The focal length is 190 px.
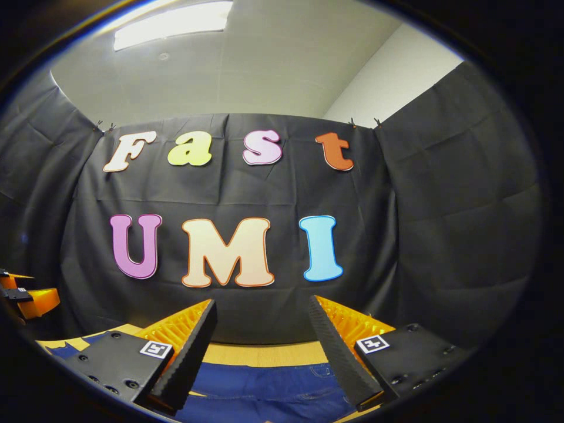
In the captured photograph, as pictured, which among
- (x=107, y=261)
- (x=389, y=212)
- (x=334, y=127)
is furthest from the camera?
(x=334, y=127)

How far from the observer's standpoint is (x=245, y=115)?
38.50 inches

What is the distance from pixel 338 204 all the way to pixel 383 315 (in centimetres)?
68.1

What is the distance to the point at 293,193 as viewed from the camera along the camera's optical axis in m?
0.823

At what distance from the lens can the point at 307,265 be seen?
0.699 meters

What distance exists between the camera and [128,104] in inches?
61.48

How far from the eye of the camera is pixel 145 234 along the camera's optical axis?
601 millimetres

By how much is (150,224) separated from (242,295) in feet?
1.595

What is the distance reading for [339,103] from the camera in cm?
181.7

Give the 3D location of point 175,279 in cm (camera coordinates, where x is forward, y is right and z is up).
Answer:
(58.3, -39.6, -29.6)

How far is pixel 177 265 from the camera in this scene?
602 mm

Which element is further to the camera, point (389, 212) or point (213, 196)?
point (389, 212)

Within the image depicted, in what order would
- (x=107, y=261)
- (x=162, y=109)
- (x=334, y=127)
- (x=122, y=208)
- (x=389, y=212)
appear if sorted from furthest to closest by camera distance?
1. (x=162, y=109)
2. (x=334, y=127)
3. (x=389, y=212)
4. (x=122, y=208)
5. (x=107, y=261)

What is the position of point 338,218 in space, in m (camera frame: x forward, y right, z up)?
(0.799, 0.251, -0.035)

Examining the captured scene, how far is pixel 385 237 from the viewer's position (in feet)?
2.659

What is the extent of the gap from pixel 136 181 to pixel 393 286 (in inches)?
54.56

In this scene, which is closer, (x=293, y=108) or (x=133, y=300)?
(x=133, y=300)

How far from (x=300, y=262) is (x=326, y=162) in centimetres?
57.6

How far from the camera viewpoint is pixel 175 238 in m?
0.639

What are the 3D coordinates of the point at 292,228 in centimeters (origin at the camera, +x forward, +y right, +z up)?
(75.5, 4.5, -7.9)

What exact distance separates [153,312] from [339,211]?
0.955 metres

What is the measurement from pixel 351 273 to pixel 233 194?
628 mm
